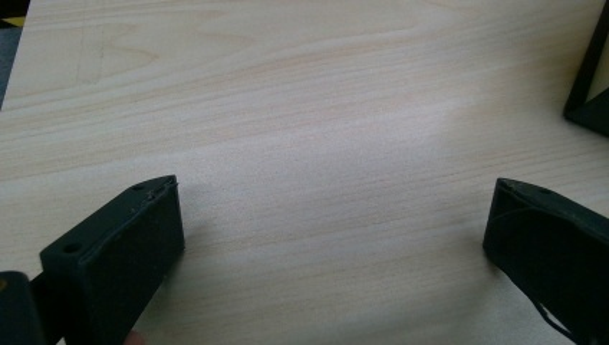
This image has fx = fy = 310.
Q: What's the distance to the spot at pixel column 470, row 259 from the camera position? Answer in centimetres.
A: 9.4 centimetres
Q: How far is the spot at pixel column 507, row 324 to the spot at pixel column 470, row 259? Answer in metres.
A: 0.019 metres
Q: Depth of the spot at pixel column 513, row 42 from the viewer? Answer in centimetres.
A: 13.3 centimetres
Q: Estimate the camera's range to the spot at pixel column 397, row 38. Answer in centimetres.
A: 13.4 centimetres
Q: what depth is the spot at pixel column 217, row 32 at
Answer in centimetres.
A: 13.7 centimetres
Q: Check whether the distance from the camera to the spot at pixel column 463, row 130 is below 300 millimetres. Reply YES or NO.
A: YES
